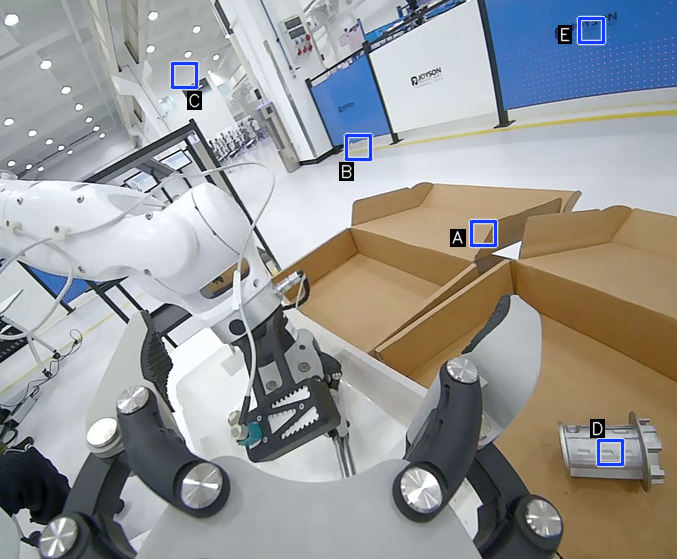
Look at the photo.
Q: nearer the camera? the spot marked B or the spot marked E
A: The spot marked E
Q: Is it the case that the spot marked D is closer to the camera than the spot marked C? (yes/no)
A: Yes
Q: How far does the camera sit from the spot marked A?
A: Approximately 0.49 m
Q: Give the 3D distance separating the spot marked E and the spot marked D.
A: Approximately 3.16 m
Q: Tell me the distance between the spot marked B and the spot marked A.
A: Approximately 4.44 m
